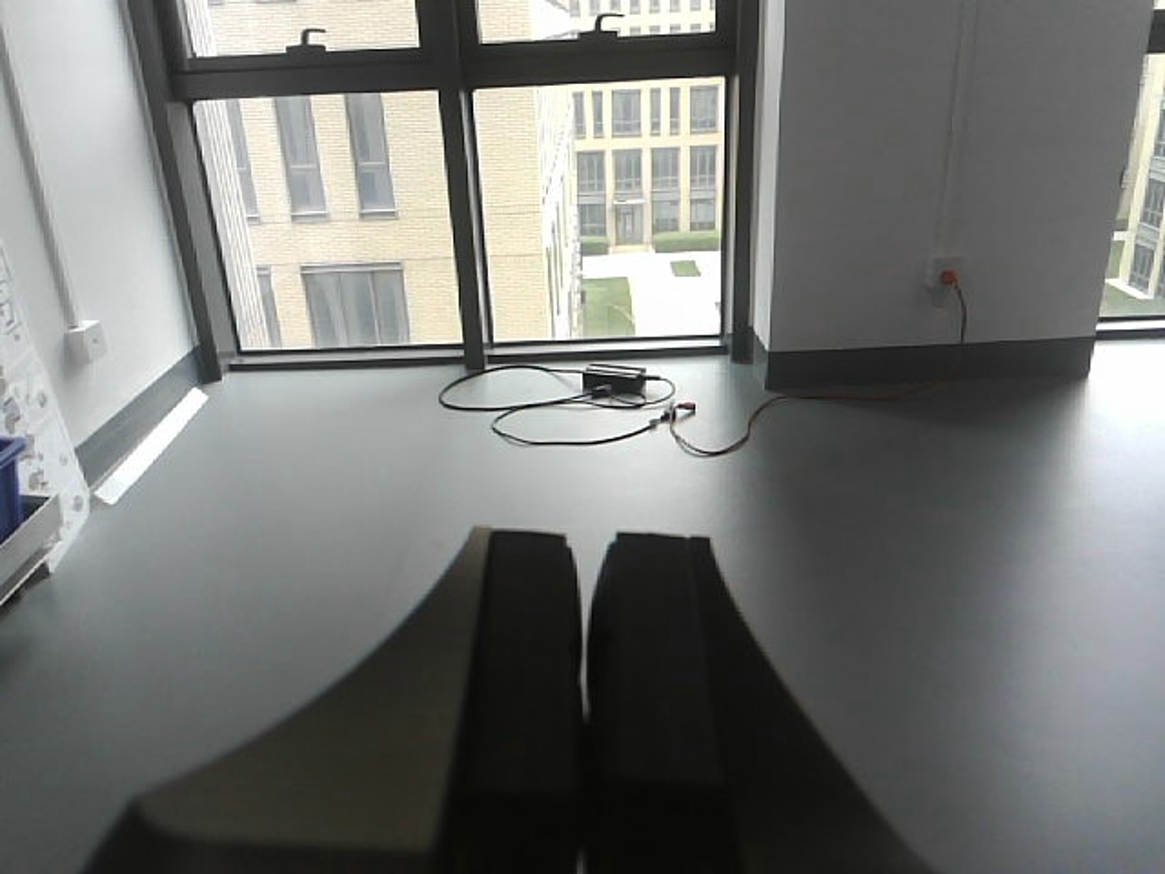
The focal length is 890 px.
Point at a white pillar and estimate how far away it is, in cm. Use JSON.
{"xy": [874, 164], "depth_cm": 236.3}
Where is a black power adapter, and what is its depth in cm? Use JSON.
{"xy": [614, 381], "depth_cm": 265.5}
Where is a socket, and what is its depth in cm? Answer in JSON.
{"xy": [945, 274], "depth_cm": 247.0}
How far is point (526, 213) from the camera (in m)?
2.928
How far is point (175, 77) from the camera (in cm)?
261.6
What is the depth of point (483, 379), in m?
2.759
